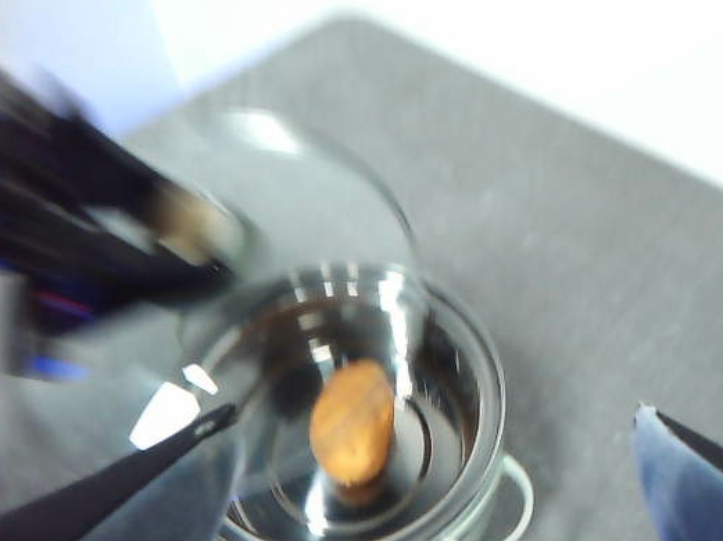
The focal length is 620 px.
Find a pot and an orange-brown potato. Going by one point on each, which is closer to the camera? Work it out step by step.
Pot: at (469, 525), depth ~ 40.4 cm
Orange-brown potato: at (354, 421), depth ~ 46.4 cm
Comparison: 40.4 < 46.4
Closer to the camera: pot
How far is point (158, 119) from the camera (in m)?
0.845
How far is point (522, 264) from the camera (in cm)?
69.2
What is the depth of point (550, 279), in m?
0.680
